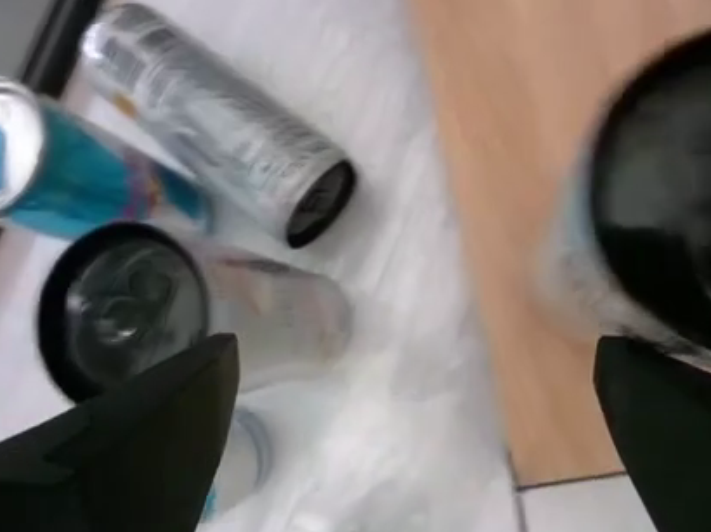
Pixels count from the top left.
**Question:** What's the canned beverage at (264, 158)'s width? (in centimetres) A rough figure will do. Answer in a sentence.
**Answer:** The estimated width of the canned beverage at (264, 158) is 5 cm.

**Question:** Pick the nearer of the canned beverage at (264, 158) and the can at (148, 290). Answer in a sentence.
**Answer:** Weighing the canned beverage at (264, 158) against the can at (148, 290) for camera distance, the nearer is the can.

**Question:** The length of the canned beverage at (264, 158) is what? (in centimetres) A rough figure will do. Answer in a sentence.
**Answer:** The longest measurement of the canned beverage at (264, 158) is around 16 cm.

